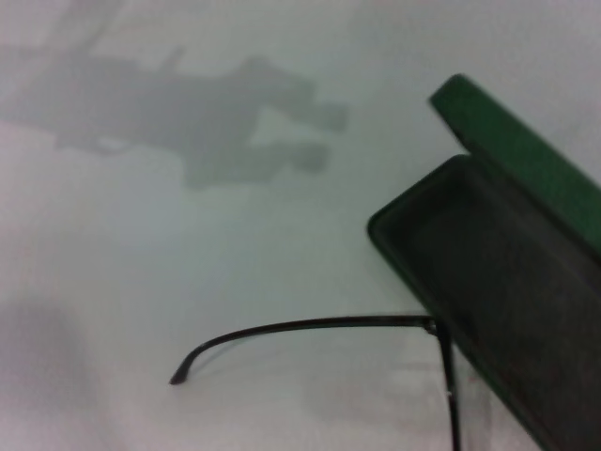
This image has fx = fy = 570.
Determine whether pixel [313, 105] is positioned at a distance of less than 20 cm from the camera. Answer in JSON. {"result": false}
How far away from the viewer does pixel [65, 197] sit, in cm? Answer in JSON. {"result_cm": 33.2}
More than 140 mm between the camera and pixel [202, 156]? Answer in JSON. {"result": true}
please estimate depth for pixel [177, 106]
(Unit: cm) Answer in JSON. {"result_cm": 34.0}
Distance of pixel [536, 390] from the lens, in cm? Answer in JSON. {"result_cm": 22.8}
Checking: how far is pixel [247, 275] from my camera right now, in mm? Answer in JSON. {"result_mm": 287}
